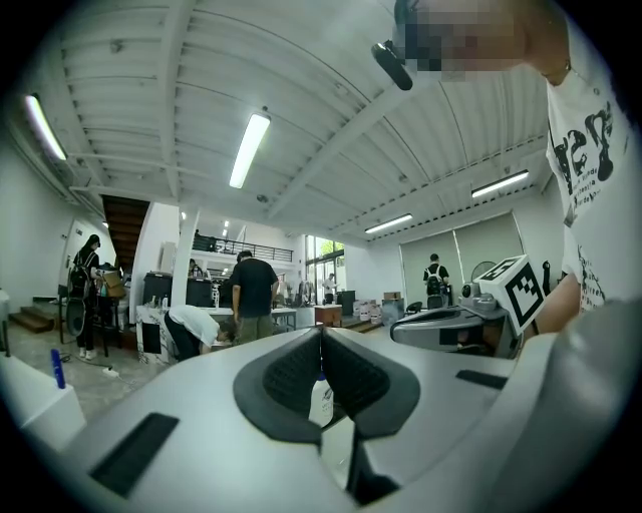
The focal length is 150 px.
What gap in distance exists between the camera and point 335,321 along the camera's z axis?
3817 mm

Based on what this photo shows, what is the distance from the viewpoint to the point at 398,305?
4157 millimetres

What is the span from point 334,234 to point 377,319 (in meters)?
3.08

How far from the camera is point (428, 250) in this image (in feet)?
13.86

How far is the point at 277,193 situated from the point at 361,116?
81.13 inches

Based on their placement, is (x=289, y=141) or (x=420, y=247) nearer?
(x=289, y=141)

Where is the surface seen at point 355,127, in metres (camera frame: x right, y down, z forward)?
(0.396, -1.430, 1.395)

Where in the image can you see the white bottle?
[322,401]

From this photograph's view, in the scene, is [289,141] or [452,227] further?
[452,227]

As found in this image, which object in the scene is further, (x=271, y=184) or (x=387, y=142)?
(x=271, y=184)

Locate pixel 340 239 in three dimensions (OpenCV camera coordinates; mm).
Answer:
(653, -475, 4870)

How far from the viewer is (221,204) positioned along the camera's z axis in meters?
2.83

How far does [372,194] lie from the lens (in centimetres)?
294.2

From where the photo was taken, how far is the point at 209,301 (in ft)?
8.56

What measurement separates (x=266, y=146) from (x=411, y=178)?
2505 millimetres

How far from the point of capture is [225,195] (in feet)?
8.96

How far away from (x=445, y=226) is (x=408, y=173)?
2.68 m

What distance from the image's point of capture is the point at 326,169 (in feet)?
7.49
